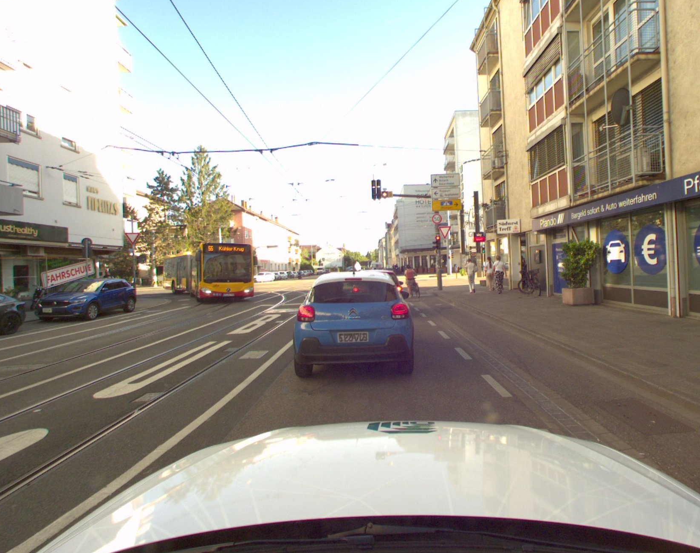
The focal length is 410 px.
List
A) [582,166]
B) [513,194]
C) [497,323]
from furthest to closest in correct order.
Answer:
[513,194], [582,166], [497,323]

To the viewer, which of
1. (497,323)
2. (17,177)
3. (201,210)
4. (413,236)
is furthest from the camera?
(413,236)

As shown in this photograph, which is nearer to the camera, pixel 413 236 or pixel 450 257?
pixel 450 257

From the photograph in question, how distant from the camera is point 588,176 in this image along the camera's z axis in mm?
10946

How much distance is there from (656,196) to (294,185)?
14.6 meters

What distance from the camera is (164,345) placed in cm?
941

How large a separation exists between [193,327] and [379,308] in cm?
816

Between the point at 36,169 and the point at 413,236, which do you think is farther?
the point at 413,236

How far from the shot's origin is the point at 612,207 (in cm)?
965

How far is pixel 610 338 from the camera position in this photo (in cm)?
678

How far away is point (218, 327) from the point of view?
1199 centimetres

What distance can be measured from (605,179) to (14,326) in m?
17.6

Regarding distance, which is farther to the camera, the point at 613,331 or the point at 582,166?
the point at 582,166

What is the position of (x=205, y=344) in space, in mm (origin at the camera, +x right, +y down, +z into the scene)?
(-2973, 1400, 9189)

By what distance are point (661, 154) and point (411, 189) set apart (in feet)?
219

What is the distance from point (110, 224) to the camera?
82.7 feet

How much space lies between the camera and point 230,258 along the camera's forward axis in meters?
21.6

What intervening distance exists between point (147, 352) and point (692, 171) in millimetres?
11503

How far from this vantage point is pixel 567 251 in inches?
454

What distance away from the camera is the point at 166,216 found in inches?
2534

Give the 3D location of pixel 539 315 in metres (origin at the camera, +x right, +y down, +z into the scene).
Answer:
(4.88, 0.99, 10.05)

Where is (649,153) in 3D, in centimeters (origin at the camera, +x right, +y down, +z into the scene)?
(681, -274, 854)

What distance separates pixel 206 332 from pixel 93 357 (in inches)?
112
